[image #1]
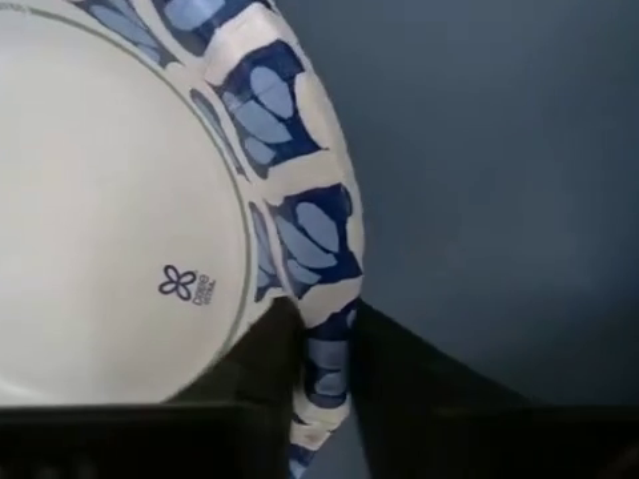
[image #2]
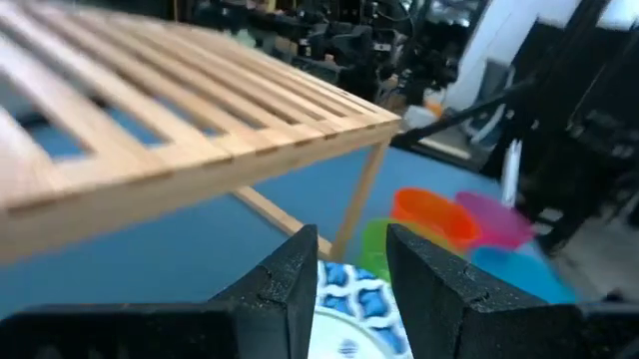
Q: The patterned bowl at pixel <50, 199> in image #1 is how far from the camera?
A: 11.6 centimeters
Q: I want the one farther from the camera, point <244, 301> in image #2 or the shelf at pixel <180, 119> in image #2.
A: the shelf at pixel <180, 119> in image #2
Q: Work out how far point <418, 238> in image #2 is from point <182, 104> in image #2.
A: 13.6 centimeters
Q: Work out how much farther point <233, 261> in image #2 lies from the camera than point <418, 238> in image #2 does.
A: 22.4 centimeters
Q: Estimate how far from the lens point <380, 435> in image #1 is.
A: 7.8 centimeters
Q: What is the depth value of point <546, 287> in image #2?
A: 39.6 centimeters
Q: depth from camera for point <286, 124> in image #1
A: 7.6 centimeters
